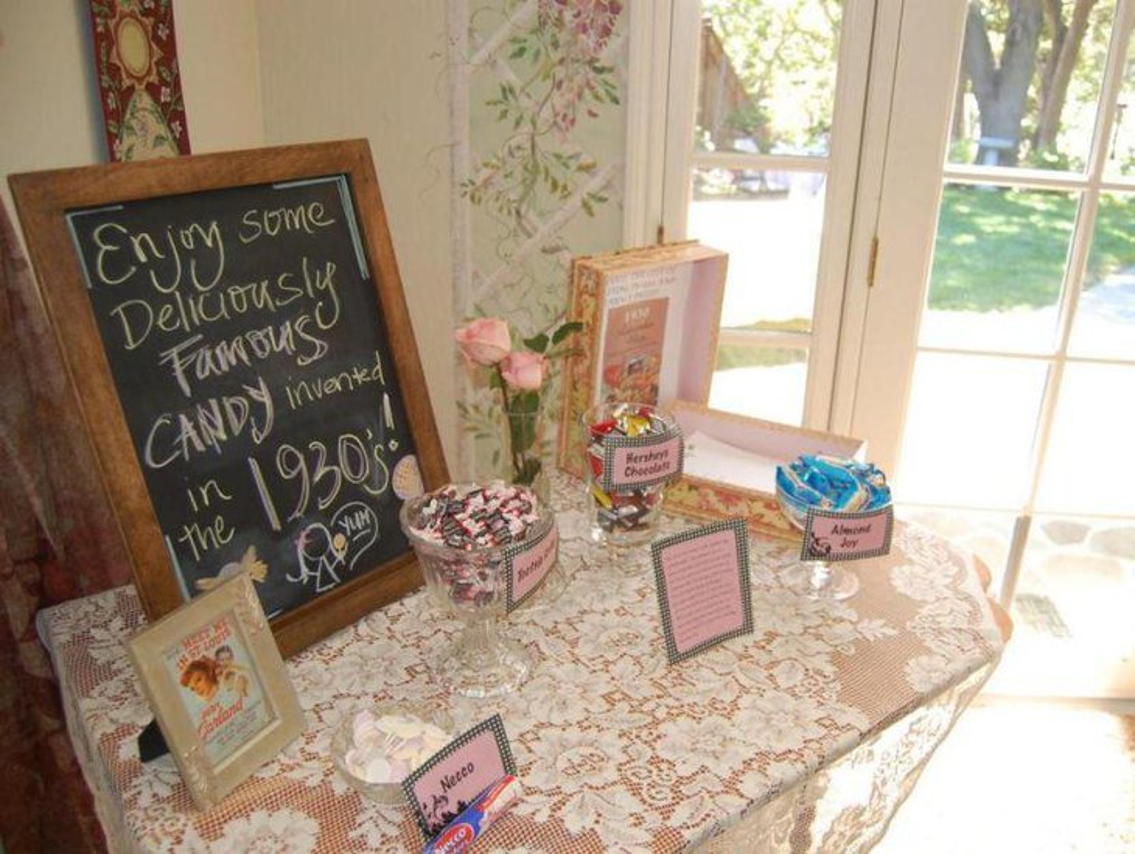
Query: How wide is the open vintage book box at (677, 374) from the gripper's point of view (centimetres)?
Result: about 27.7 cm
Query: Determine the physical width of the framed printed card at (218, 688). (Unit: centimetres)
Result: about 13.8 cm
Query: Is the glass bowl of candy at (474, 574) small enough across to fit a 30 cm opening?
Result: yep
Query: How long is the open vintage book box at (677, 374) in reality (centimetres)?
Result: about 44.5 cm
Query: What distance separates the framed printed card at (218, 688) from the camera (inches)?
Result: about 57.4 in
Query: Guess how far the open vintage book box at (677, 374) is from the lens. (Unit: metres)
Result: about 2.101 m
